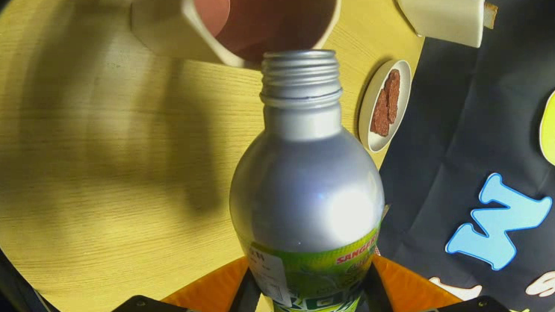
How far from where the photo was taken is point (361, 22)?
0.31 m

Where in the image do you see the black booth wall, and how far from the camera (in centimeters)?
(503, 128), 45.7 centimeters

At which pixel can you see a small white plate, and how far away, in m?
(385, 104), 0.431 m

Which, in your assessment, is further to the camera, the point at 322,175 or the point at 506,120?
the point at 506,120

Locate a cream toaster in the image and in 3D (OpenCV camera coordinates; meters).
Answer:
[442,5], at (0.265, -0.303, 0.266)

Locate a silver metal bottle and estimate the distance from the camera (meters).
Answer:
(305, 181), 0.076 meters

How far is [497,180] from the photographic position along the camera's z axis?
47.9 cm

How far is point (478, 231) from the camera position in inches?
20.19

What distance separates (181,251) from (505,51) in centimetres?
91.3

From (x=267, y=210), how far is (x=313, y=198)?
0.053 feet

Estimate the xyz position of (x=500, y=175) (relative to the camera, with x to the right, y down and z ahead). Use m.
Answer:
(0.617, 0.059, 0.473)

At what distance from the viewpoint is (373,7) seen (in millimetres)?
312

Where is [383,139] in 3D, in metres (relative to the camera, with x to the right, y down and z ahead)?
(0.220, -0.040, 0.476)

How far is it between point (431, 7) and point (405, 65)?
16.0 cm

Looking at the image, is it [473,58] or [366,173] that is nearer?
[366,173]

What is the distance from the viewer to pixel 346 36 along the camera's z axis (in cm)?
30.1

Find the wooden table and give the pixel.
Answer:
(78,151)

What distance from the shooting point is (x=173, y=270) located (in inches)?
9.48

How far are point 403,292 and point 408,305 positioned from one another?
1.1 centimetres

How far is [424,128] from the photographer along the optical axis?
0.61 meters

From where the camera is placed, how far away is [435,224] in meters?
0.60

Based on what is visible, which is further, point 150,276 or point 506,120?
point 506,120
